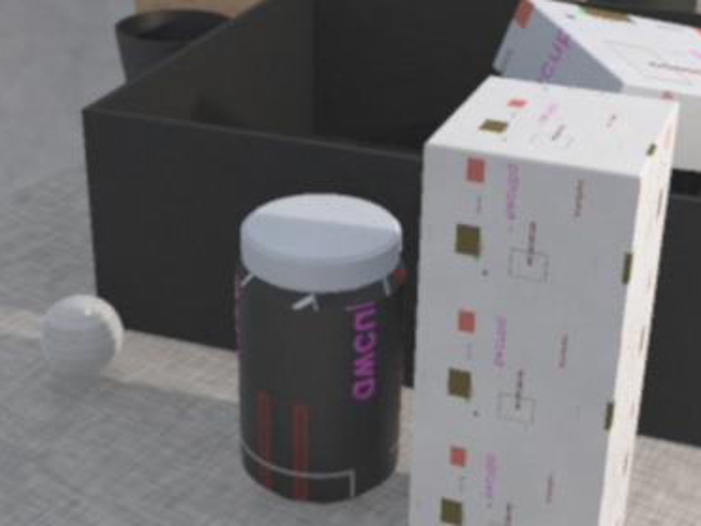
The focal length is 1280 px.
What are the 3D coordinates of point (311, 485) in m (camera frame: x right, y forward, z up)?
(-0.016, 0.532, -0.092)

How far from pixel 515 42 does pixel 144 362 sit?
24.4 cm

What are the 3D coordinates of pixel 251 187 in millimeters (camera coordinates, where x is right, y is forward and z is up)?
(-47, 607, 36)

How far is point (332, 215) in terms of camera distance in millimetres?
524

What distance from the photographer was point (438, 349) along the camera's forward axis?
0.444 meters

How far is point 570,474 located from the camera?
1.460 ft

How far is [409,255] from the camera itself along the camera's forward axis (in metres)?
0.592

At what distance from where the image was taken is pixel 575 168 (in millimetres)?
397

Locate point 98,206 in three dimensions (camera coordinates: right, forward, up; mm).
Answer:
(-127, 643, 29)

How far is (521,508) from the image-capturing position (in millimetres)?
459

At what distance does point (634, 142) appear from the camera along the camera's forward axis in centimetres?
41.5

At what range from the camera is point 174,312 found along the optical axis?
655 millimetres

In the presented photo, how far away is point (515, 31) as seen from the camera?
621 mm
